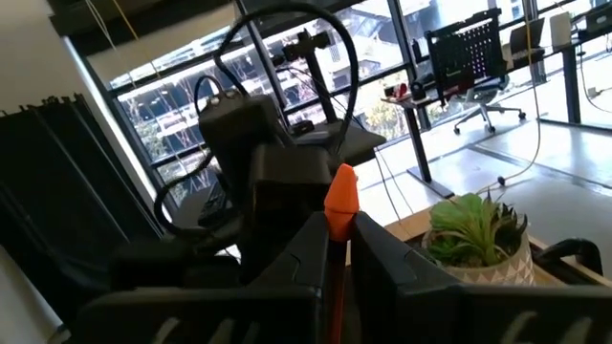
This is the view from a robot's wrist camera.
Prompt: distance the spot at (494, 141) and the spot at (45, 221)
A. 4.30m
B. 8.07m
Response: A. 4.30m

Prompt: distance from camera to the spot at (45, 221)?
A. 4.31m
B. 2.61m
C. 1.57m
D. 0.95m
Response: B. 2.61m

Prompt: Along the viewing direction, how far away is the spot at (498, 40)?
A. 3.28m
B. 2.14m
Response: B. 2.14m

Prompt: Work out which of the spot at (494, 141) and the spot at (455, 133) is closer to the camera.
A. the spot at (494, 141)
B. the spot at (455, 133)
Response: A. the spot at (494, 141)

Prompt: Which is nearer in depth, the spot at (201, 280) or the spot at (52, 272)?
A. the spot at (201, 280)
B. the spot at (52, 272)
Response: A. the spot at (201, 280)

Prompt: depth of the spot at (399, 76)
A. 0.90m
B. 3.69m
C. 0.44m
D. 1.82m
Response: B. 3.69m

